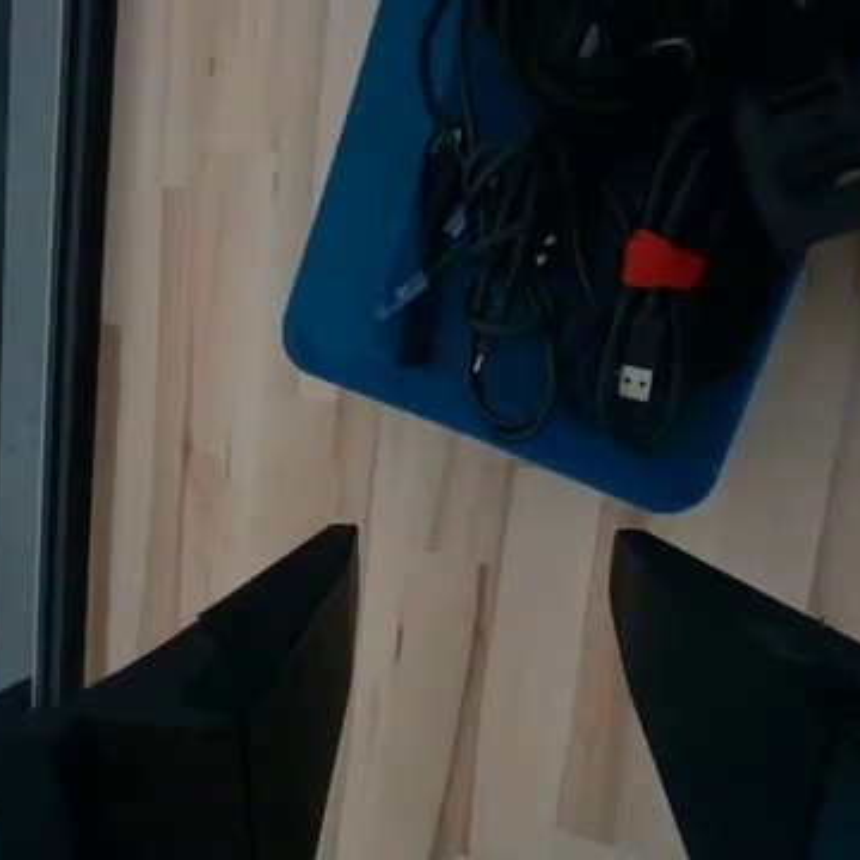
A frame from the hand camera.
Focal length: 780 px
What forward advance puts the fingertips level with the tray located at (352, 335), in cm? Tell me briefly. I'd say 25.4 cm.
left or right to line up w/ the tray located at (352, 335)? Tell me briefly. Left for the tray located at (352, 335).
